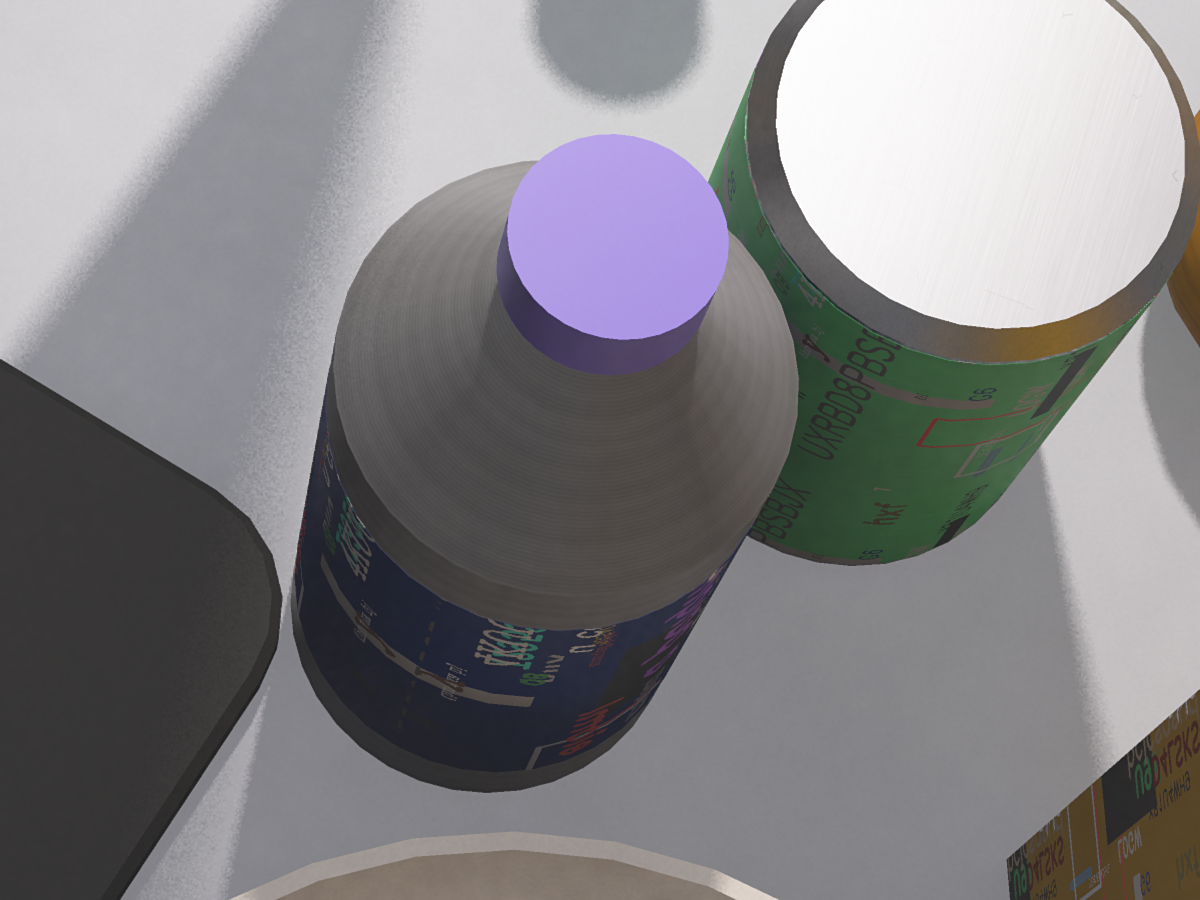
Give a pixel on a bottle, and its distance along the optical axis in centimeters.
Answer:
[535,461], 46.2 centimeters

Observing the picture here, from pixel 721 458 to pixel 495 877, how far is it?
0.317ft

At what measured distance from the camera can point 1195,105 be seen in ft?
2.138

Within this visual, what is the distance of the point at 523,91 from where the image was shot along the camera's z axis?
632 millimetres

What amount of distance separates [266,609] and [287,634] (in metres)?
0.011

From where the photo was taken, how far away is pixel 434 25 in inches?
24.95

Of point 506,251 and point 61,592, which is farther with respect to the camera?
point 61,592

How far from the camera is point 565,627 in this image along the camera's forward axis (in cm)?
49.0

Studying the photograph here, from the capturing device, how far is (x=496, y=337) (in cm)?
45.6

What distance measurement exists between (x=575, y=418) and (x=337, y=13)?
0.198 m

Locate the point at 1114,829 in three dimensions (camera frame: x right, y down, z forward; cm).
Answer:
(8.3, 6.1, 52.9)

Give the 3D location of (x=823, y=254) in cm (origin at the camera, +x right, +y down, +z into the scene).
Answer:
(3.4, -3.0, 50.7)

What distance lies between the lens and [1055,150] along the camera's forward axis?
0.518 m

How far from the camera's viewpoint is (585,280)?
1.436 feet

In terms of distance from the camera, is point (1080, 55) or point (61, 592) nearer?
point (1080, 55)

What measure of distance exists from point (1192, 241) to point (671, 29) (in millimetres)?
113

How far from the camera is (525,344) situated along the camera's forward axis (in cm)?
45.3

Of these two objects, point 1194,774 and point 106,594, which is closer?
point 1194,774
